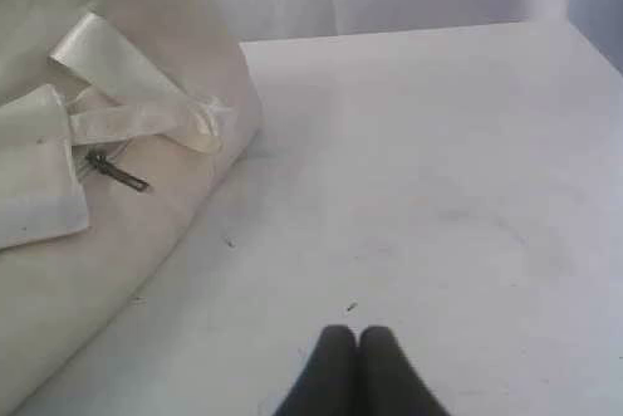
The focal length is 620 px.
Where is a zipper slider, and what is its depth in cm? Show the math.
Position in the image: (98, 157)
Edges: (89, 152), (143, 192)
Span in pixels = √((143 - 89)² + (192 - 152)²) = 67 px
True span ≈ 3.7 cm
Distance from the camera = focal length · true span / span in pixels = 620 · 3.7 / 67 = 34.2 cm
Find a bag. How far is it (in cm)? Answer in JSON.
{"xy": [103, 101], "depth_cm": 38.0}
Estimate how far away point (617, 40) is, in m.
0.79
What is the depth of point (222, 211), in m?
0.45
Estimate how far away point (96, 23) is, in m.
0.39
